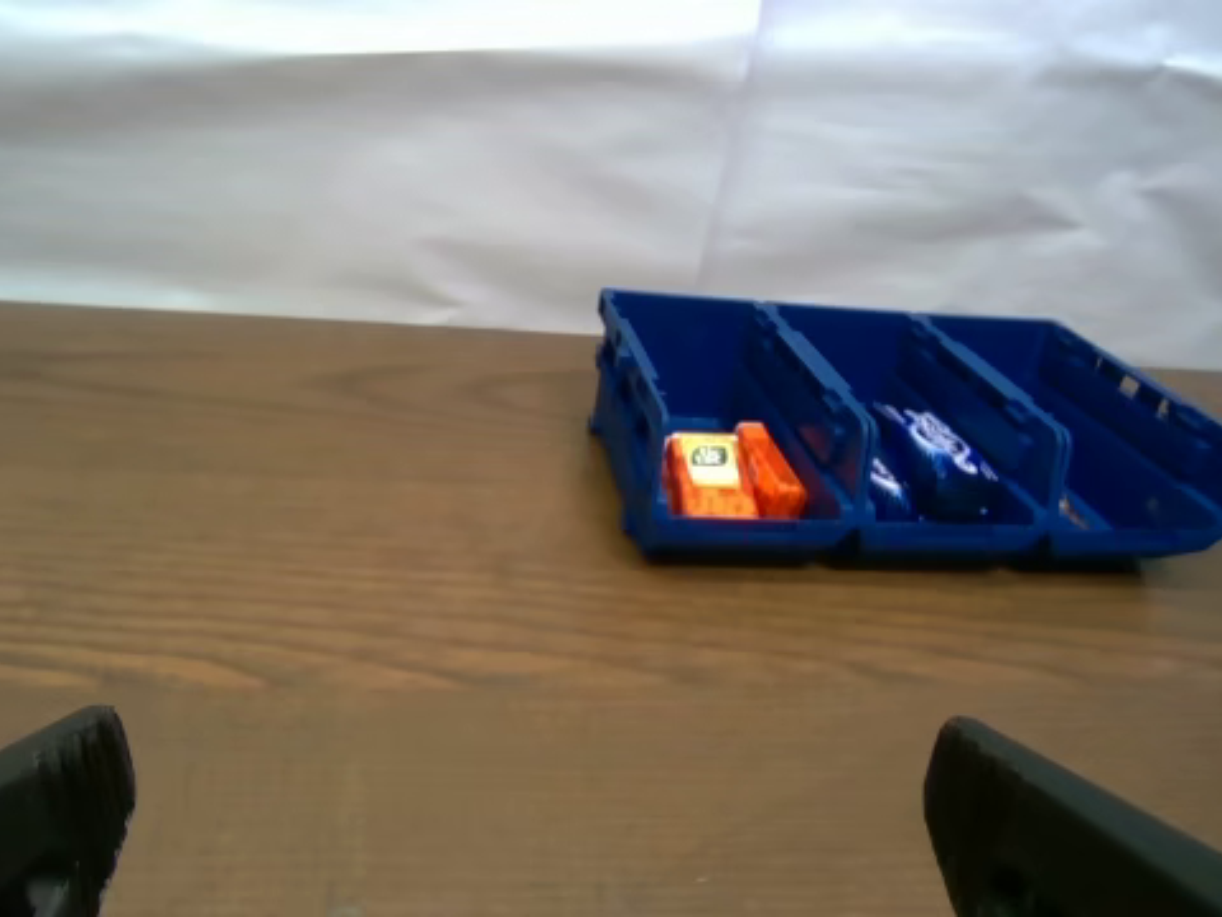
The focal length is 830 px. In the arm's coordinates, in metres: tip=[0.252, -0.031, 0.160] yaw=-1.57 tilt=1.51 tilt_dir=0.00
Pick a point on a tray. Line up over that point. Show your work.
Tray: at (966, 541)
Going straight down, the gripper lands: below the image
Gap right in the image: about 0.215 m
Gap up in the image: about 0.267 m
Image right, in the arm's axes = (cos(yaw), sin(yaw)) = (cos(-1.57), sin(-1.57)) = (0.001, -1.000)
Image up, in the arm's axes = (-sin(yaw), cos(yaw)) = (1.000, 0.001)
Move = gap right * image right + gap up * image up = 0.215 * (0.001, -1.000) + 0.267 * (1.000, 0.001) = (0.267, -0.215) m
New position = tip + move = (0.252, -0.031) + (0.267, -0.215) = (0.519, -0.246) m
Length of the move = sqrt(0.267^2 + (-0.215)^2) = 0.343 m
Lined up before moving (within 0.02 m)? 0.343 >= 0.02, so no
